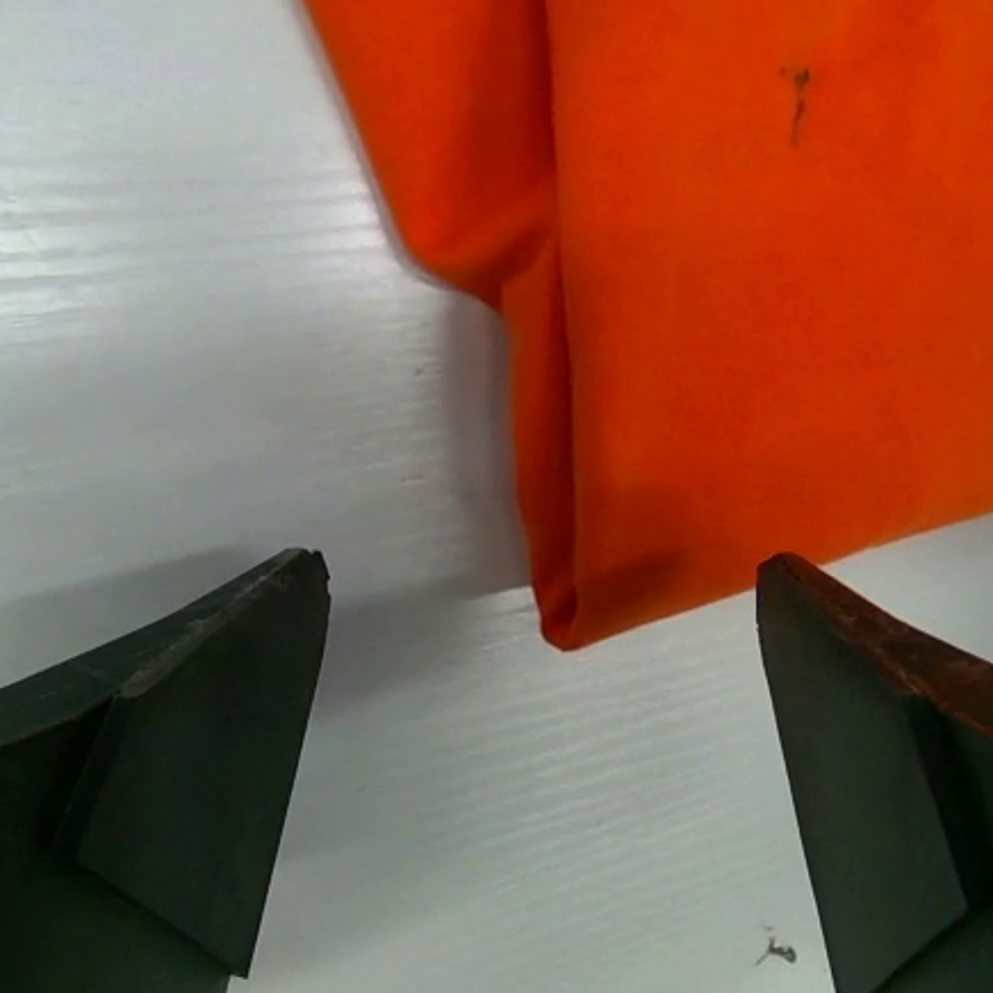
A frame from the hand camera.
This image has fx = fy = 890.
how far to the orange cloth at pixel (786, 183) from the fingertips 3.5 inches
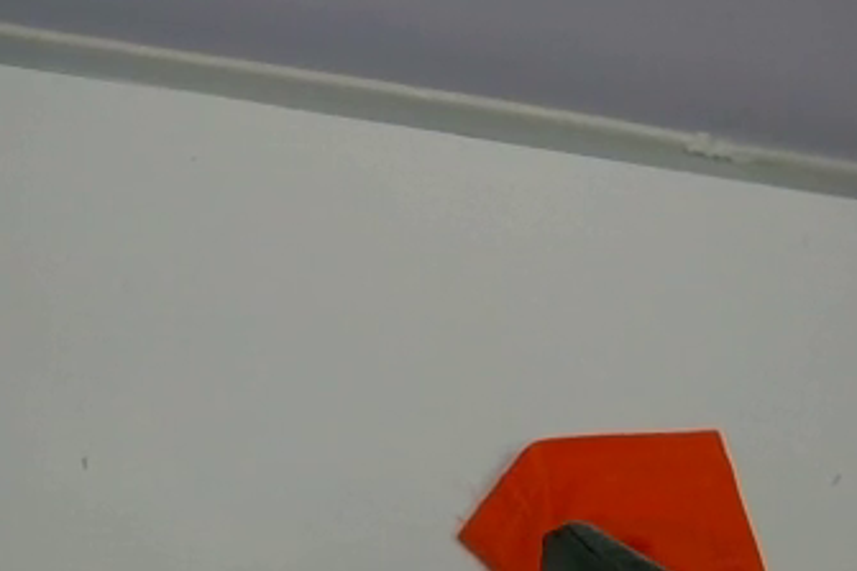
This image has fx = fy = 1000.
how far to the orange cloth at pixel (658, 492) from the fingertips 14.4 inches
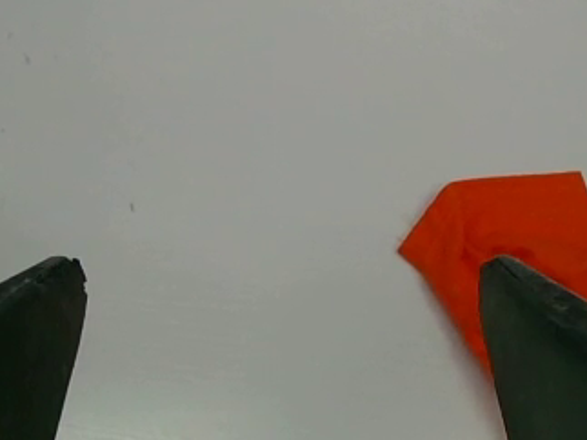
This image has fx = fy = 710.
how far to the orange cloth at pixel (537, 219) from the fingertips 14.2 inches
